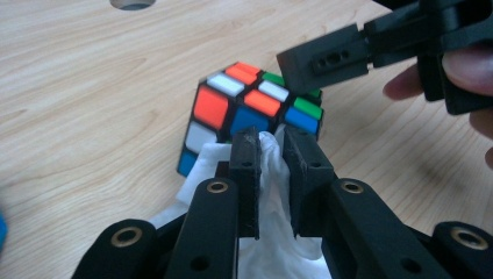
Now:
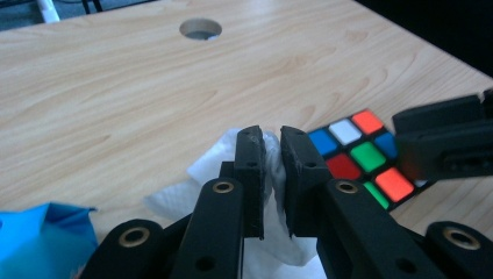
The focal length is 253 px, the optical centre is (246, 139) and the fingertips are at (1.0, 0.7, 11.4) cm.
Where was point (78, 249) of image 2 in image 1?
out of view
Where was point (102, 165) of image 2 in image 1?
[16, 139]
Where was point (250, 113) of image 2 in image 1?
[180, 77]
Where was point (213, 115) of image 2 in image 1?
[140, 82]
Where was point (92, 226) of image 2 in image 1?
out of view
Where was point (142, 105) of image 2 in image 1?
[64, 77]
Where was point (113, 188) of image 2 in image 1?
[26, 160]
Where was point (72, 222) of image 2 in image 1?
out of view
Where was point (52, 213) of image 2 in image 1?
out of view
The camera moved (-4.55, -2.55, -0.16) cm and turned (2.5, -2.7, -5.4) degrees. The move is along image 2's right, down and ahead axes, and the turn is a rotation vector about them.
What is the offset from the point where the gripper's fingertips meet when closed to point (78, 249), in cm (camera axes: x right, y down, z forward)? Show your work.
Same point in image 1: out of view, so can't triangulate
Estimated depth ≈ 11.8 cm
Right of the camera = (x − centre x) × depth ÷ focal length = (78 − 246) × 11.8 ÷ 253 = -7.8 cm
Down from the camera = (y − centre y) × depth ÷ focal length = (249 − 139) × 11.8 ÷ 253 = 5.1 cm
Offset = (right, down, depth) − fingertips = (-7.8, 5.1, 11.8) − (1.0, 0.7, 11.4) = (-8.8, 4.4, 0.4) cm
Would closing now pinch that exact spot? no
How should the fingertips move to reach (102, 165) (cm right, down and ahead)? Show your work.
Same point in image 1: (16, 139)
Lens distortion: small
Corrected for the turn = (16, 139) rotated by (-2.5, 2.7, 5.4) degrees = (38, 130)
Shift in x = 38 − 102 = -64 px
Pixels from centre = 38 − 246 = -208 px
Depth = (focal length × move right − pixels from centre × move ahead) ÷ shift = (253 × (-4.55) − (-208) × (-0.16)) ÷ (-64) = (-1151.15 − 33.28) ÷ (-64) = -1184.43 ÷ (-64) = 18.5 cm
Right of the camera = (x − centre x) × depth ÷ focal length = (102 − 246) × 18.5 ÷ 253 = -10.5 cm
Down from the camera = (y − centre y) × depth ÷ focal length = (165 − 139) × 18.5 ÷ 253 = 1.9 cm
Offset = (right, down, depth) − fingertips = (-10.5, 1.9, 18.5) − (1.0, 0.7, 11.4) = (-11.5, 1.2, 7.1) cm
Would closing now pinch that exact spot? no
